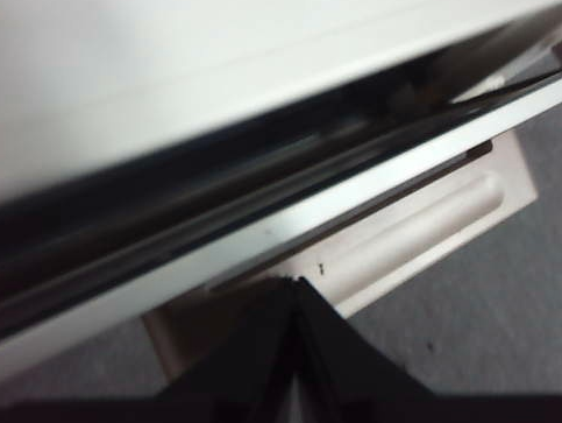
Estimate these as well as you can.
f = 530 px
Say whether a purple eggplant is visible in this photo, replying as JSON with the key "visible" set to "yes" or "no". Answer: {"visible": "no"}
Along the viewing direction, how far away is the spot at pixel <431, 181>? A rough figure will do. Answer: The distance between the lens and the spot at pixel <431, 181> is 15 centimetres.
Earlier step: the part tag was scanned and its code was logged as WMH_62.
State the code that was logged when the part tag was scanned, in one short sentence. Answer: The logged code was WMH_62.
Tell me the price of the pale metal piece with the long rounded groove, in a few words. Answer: Can't tell from the photo.
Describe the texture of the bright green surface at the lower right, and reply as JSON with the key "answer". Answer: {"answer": "The surface at the lower right is grey, not bright green, and it looks slightly speckled."}
